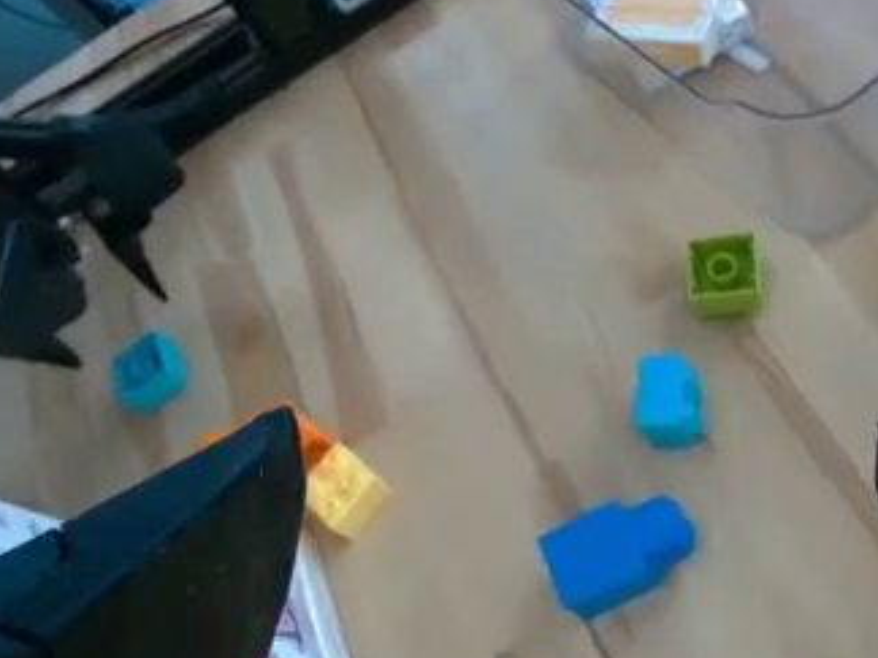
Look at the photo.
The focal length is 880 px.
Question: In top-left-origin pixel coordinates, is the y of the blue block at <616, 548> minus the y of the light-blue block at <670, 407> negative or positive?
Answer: Positive

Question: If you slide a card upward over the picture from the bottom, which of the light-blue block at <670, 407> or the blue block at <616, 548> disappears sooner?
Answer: The blue block

